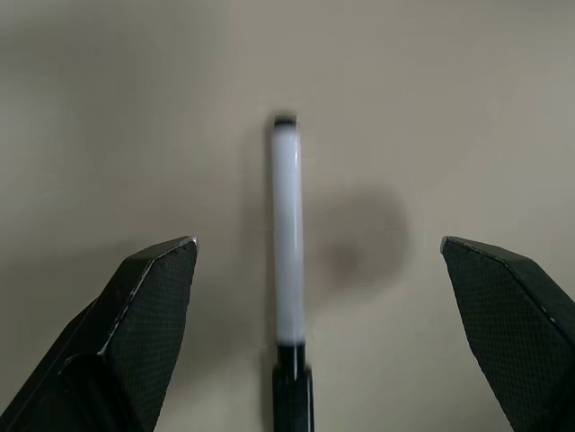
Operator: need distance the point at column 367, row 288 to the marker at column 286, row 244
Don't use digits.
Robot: three centimetres
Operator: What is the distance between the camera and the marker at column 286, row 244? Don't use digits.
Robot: eleven centimetres
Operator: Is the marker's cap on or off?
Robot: The cap is on.
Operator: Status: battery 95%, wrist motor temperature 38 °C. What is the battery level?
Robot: 95%
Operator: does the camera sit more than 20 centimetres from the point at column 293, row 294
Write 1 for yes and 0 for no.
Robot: 0
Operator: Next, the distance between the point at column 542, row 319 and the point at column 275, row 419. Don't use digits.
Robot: eight centimetres
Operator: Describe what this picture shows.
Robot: A white marker with a black cap lies on a plain beige surface, with two dark gripper fingers at the left and right edges.
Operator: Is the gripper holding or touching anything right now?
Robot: No, the gripper isn't holding or touching anything.
